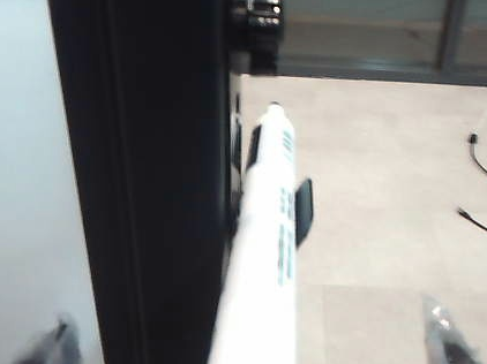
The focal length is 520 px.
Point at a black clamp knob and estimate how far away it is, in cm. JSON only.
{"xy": [259, 7], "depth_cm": 10.3}
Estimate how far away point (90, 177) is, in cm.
12.1
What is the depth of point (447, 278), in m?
1.26
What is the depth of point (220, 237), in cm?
11.8
